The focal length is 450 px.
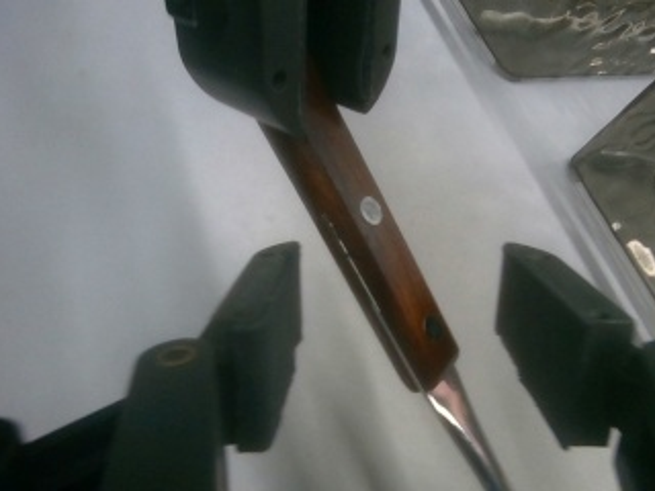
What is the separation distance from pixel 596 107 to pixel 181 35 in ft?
0.838

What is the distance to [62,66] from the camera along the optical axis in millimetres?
174

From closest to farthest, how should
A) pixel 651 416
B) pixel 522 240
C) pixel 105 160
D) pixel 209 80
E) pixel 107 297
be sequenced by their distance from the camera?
pixel 651 416, pixel 209 80, pixel 107 297, pixel 105 160, pixel 522 240

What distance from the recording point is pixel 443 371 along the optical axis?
0.088 metres

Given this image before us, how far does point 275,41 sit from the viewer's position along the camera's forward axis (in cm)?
6.4

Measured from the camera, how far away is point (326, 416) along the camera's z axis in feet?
0.448

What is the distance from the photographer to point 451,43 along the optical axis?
0.242 meters

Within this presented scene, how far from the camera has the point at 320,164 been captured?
8.1 cm

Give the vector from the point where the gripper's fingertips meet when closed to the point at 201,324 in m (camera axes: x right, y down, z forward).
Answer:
(-0.056, 0.018, 0.030)

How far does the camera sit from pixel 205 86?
8.1 centimetres

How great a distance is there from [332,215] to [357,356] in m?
0.077

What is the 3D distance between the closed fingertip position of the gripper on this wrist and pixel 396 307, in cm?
2.9

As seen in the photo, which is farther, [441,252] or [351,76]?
[441,252]

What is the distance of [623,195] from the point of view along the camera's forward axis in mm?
192

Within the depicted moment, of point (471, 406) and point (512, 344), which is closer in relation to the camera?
point (512, 344)

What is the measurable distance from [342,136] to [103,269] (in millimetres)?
96

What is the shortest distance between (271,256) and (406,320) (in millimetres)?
32

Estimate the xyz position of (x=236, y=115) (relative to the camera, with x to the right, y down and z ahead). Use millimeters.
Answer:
(-36, -52, 182)

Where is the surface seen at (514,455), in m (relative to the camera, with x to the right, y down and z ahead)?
(0.063, 0.070, 0.143)

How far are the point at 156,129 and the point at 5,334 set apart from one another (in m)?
0.084

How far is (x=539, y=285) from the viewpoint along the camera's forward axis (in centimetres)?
7.5

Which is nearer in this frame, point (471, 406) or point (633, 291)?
point (471, 406)

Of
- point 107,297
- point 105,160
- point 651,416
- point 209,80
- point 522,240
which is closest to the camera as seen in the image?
point 651,416

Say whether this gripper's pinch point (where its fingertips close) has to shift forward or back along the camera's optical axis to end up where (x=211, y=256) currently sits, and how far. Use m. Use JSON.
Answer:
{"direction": "forward", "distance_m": 0.041}

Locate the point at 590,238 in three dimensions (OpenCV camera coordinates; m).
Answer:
(0.123, -0.003, 0.199)

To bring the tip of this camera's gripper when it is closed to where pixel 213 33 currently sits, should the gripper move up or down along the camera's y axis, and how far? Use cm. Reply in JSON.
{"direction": "up", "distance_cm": 3.9}

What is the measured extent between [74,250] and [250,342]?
0.099 metres
